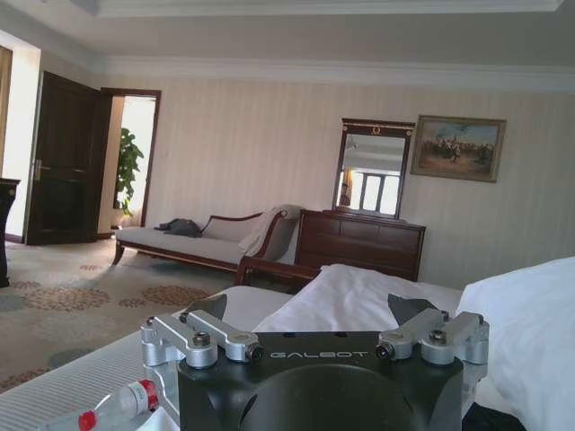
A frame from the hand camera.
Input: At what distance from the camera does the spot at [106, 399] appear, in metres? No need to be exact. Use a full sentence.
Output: The depth of the spot at [106, 399] is 0.7 m.
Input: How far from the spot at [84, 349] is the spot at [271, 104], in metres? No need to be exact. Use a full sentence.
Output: The straight-line distance between the spot at [271, 104] and the spot at [84, 349] is 3.0 m.
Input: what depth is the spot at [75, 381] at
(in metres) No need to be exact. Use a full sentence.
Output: In camera coordinates, the spot at [75, 381] has a depth of 0.8 m.
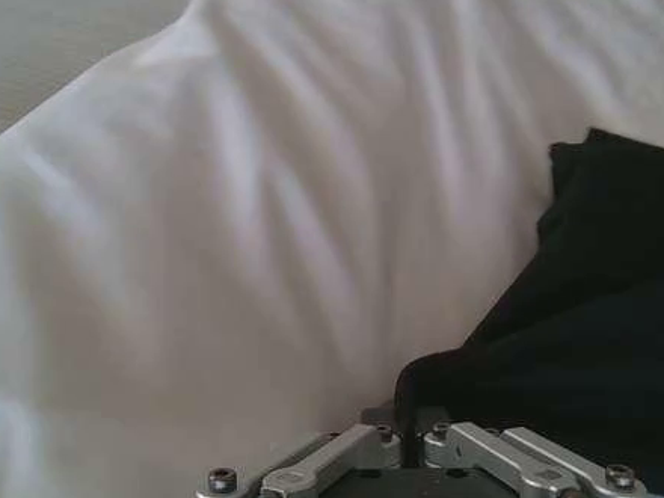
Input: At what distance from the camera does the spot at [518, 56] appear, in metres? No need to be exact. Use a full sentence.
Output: The depth of the spot at [518, 56] is 0.4 m.
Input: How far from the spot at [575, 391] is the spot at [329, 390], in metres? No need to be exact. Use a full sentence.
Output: The straight-line distance between the spot at [329, 390] and the spot at [575, 391] is 0.1 m.
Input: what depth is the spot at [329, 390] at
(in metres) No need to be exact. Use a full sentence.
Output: In camera coordinates, the spot at [329, 390] has a depth of 0.2 m.
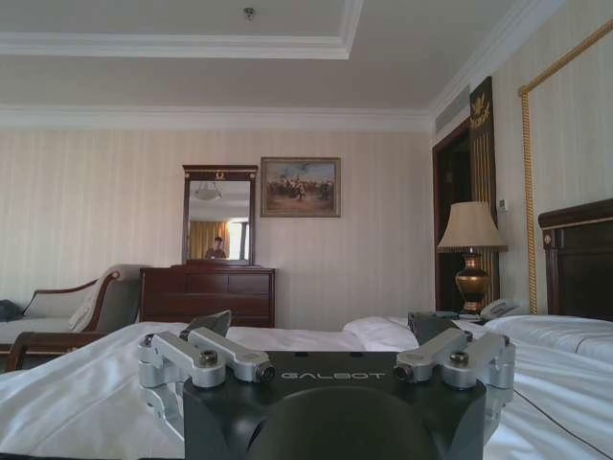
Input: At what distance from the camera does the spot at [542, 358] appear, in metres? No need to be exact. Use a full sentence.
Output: The depth of the spot at [542, 358] is 0.9 m.
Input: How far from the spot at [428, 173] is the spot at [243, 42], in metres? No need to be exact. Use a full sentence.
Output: The straight-line distance between the spot at [243, 42] and the spot at [428, 173] is 2.1 m.
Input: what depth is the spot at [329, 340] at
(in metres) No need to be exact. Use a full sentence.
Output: In camera coordinates, the spot at [329, 340] has a depth of 1.5 m.
